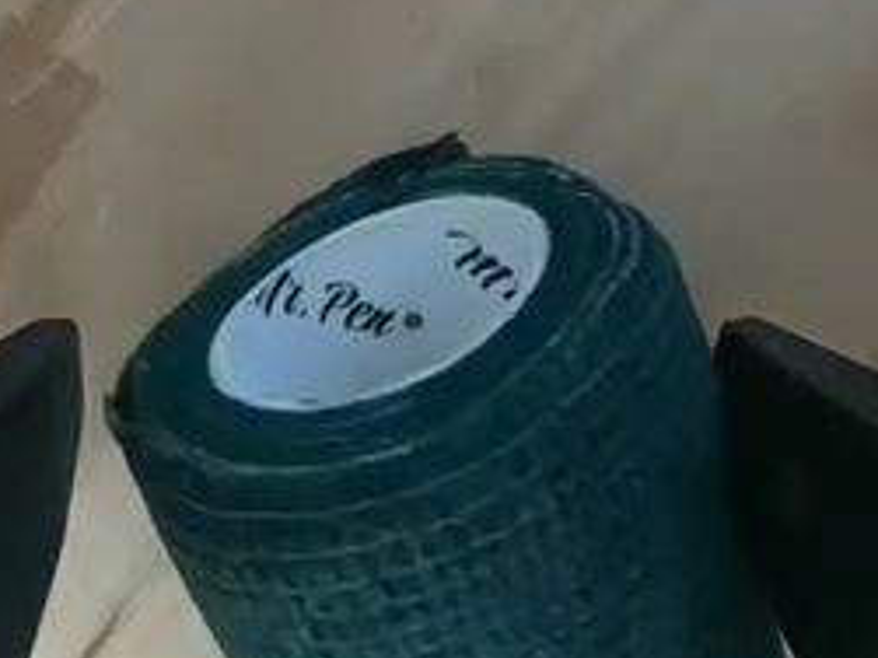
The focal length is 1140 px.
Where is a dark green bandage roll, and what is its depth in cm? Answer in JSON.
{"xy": [439, 495], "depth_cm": 7.5}
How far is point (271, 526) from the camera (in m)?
0.077
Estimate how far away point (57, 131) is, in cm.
10.4
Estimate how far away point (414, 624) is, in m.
0.076
